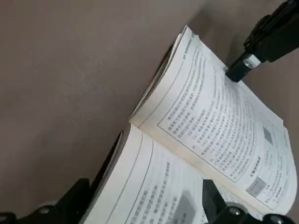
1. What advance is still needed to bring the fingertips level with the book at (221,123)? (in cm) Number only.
5.8
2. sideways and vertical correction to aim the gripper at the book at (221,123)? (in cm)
7.6 to the right / 4.1 up
